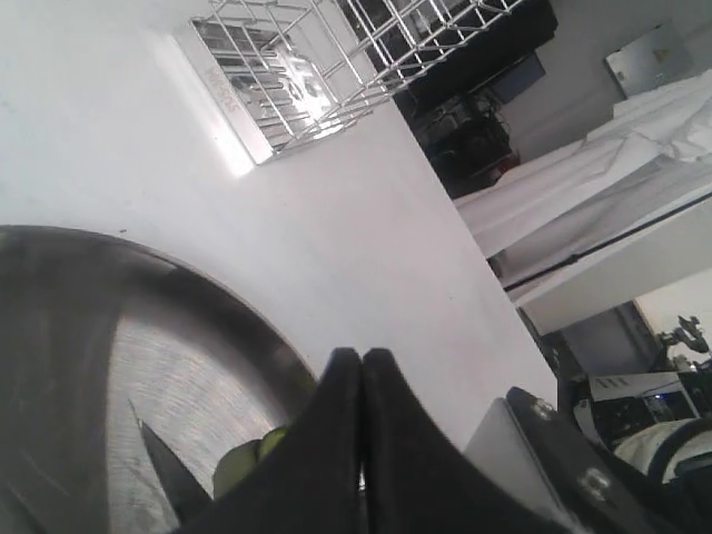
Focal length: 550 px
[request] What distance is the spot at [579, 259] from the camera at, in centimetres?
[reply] Somewhere near 228.3 cm.
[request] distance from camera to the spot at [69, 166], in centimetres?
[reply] Roughly 22.7 cm.
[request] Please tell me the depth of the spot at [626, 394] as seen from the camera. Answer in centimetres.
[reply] Approximately 321.5 cm.
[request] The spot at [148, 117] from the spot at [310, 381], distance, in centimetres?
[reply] Roughly 15.9 cm.
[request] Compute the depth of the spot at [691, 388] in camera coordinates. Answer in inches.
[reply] Depth: 120.1 in.
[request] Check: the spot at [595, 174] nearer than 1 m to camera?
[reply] nope
